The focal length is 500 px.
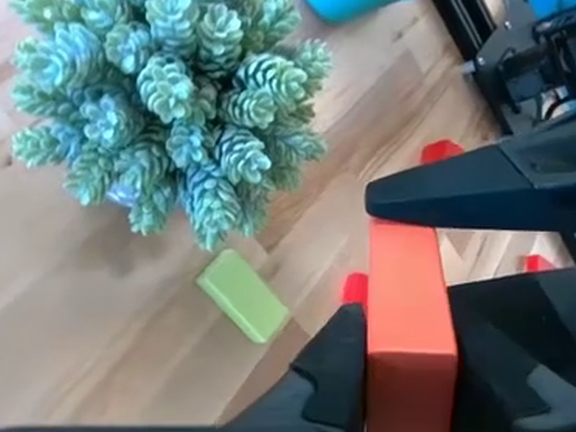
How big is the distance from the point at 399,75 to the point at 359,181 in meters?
0.139

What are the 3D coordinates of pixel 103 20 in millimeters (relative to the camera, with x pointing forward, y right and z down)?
(211, -71, -76)

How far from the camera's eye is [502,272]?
0.562 metres

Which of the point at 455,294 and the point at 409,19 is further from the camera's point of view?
the point at 409,19

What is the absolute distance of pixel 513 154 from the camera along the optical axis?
0.119m

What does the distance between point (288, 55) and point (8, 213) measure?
16.8cm

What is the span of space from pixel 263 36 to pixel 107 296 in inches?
6.77

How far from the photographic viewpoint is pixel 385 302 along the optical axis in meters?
0.090

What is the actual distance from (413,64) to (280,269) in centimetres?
28.6

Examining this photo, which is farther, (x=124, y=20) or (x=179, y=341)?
(x=179, y=341)

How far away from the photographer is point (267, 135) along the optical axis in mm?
239

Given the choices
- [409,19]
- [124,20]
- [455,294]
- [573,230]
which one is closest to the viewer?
[573,230]

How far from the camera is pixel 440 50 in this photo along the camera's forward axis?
56.1 centimetres

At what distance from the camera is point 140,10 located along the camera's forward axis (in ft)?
0.701

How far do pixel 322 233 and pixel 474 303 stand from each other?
0.270m

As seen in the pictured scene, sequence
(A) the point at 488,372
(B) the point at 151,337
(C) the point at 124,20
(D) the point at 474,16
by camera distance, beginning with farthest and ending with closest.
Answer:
(D) the point at 474,16 → (B) the point at 151,337 → (C) the point at 124,20 → (A) the point at 488,372

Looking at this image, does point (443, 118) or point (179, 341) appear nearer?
point (179, 341)

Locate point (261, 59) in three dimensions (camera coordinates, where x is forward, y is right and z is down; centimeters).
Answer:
(21.9, -1.0, -6.6)

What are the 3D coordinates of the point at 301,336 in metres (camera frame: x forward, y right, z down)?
(0.375, 0.011, 0.090)

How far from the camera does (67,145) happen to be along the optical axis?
236mm

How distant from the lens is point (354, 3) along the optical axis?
416 mm

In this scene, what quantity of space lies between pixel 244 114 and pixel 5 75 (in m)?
0.155

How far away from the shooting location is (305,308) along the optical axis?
381 mm
